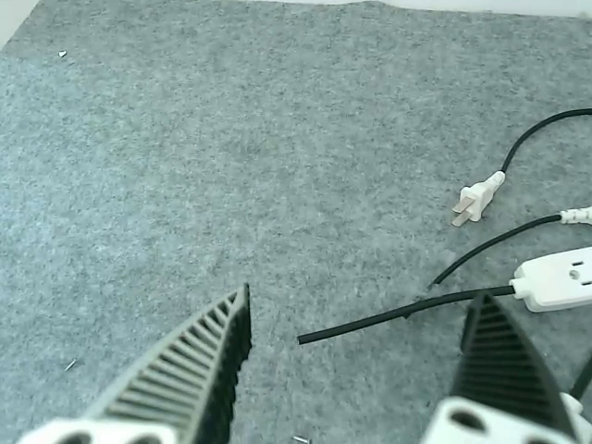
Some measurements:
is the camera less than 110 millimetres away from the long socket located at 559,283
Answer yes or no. No.
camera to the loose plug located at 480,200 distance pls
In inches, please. Around 10.7 inches.
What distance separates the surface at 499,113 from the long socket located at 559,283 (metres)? Around 0.150 metres.
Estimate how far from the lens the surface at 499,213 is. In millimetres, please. Around 285 millimetres.
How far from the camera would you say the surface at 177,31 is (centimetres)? Around 42.1 centimetres.
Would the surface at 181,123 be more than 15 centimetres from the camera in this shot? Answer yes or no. Yes.
